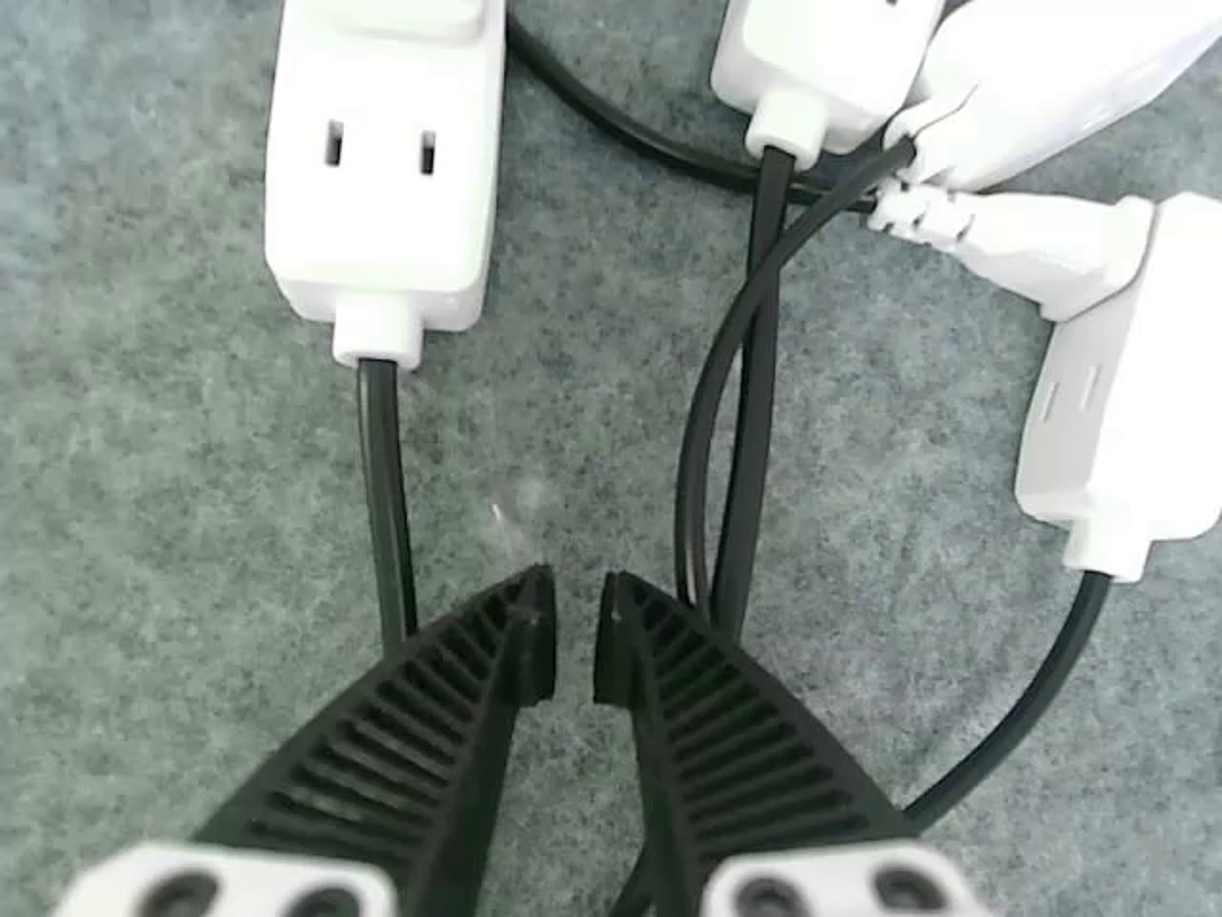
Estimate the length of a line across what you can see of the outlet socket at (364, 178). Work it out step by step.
Real size ≈ 3.0 cm
Edges: (266, 172), (495, 187)
Size in pixels = √((495 − 266)² + (187 − 172)²) = 229 px
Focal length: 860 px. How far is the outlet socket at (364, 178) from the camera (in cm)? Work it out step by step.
Distance = focal length × real size ÷ size in pixels = 860 × 3.0 ÷ 229 = 11.3 cm
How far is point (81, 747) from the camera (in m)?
0.13
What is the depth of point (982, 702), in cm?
14.8
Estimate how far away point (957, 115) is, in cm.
13.5
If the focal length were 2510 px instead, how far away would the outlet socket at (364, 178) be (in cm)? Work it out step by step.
Distance = focal length × real size ÷ size in pixels = 2510 × 3.0 ÷ 229 = 32.9 cm
